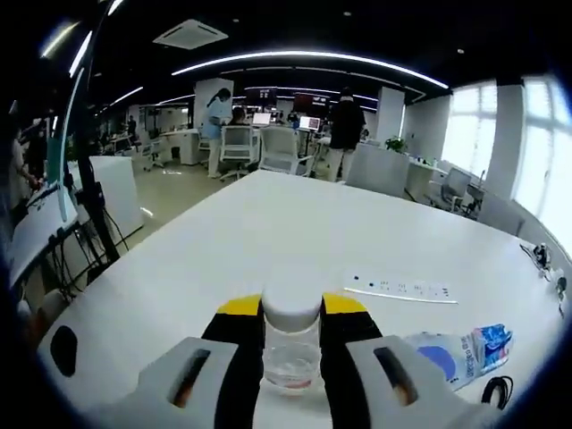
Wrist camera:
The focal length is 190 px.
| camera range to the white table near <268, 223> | 0.49m. |
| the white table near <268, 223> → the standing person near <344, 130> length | 2.13m. |
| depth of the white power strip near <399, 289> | 0.31m. |
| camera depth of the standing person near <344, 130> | 2.18m. |
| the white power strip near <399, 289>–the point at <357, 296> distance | 0.10m. |
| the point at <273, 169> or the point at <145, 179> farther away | The point at <145, 179>. |
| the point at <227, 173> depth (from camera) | 2.99m. |
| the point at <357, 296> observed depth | 0.30m. |
